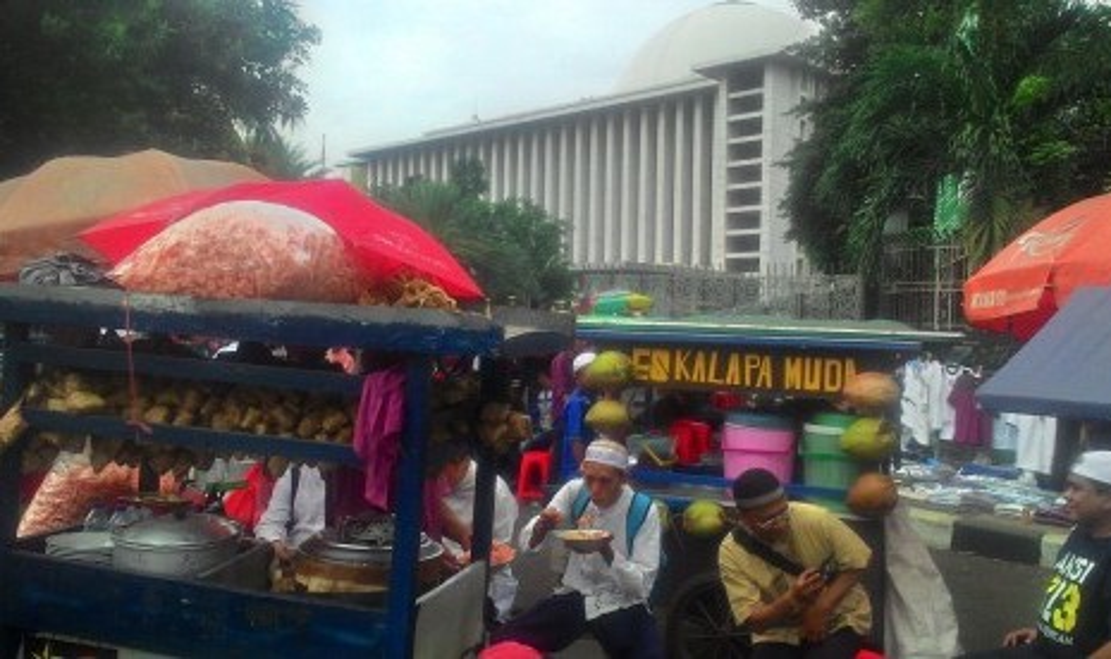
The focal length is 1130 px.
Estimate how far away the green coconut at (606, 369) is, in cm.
651.6
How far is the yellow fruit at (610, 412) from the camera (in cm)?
627.0
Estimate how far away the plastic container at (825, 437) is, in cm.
627.3
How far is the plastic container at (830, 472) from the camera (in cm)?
624.6
